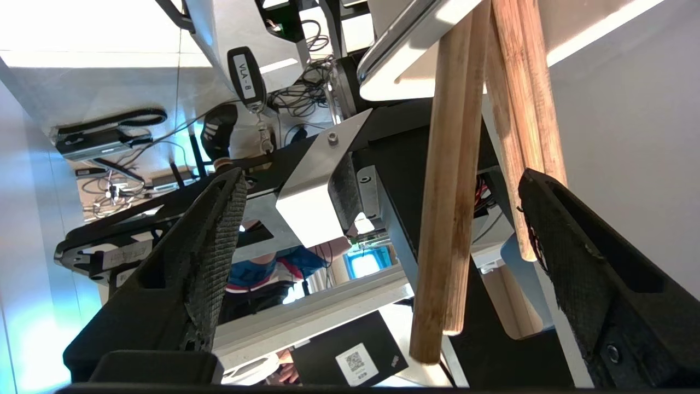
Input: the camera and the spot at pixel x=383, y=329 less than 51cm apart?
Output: no
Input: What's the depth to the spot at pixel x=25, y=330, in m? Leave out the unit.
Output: 0.579
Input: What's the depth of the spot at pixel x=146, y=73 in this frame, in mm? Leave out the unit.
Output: 1019
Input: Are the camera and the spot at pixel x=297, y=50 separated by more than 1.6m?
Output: no
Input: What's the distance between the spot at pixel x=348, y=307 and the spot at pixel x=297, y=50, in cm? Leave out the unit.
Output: 74.6
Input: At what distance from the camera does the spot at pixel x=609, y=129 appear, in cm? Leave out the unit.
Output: 13.6
